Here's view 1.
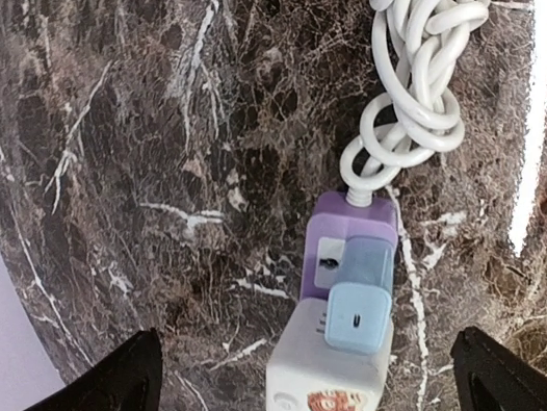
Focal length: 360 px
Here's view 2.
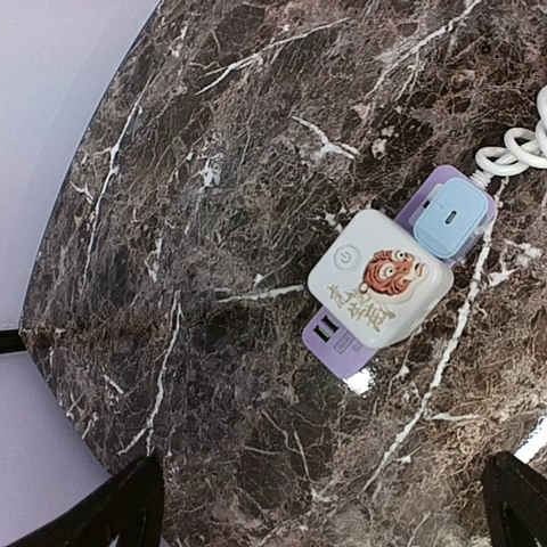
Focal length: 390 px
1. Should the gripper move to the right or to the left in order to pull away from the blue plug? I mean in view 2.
left
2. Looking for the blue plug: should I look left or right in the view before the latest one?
right
